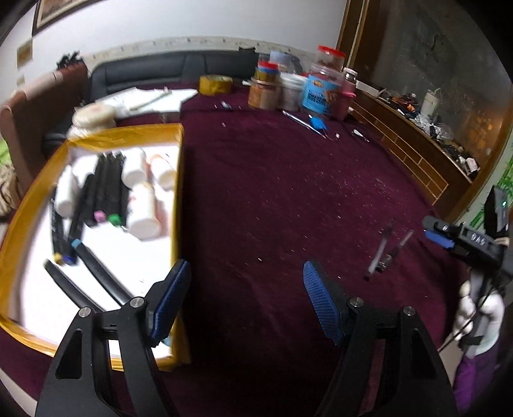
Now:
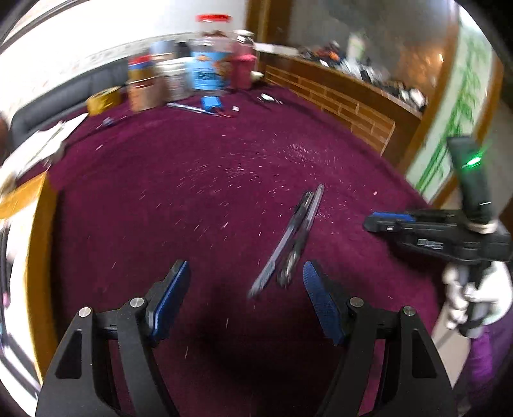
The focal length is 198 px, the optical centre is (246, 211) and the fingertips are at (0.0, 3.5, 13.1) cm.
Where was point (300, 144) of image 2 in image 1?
[381, 180]
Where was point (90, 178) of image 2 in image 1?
[220, 149]
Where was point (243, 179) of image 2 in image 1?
[347, 192]
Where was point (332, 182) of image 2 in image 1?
[400, 213]
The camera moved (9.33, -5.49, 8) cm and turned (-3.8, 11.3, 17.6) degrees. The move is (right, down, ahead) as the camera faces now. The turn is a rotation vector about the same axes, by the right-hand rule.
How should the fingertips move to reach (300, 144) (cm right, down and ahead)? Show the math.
Same point in image 1: (381, 180)
Lens distortion: too large to triangulate
Depth ≈ 32.1 cm
Right of the camera ≈ 9.3 cm
Down from the camera ≈ -11.5 cm
From the fingertips = (right, down, depth) - fingertips = (9.3, -11.5, 32.1) - (0.0, 3.5, 13.1) = (9.3, -15.0, 19.0) cm
Between the fingers? no
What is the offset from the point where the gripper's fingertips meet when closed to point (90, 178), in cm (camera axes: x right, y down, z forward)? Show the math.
Same point in image 1: (220, 149)
Lens distortion: too large to triangulate
Depth ≈ 22.5 cm
Right of the camera ≈ -23.3 cm
Down from the camera ≈ -4.8 cm
From the fingertips = (right, down, depth) - fingertips = (-23.3, -4.8, 22.5) - (0.0, 3.5, 13.1) = (-23.3, -8.3, 9.4) cm
Between the fingers? no
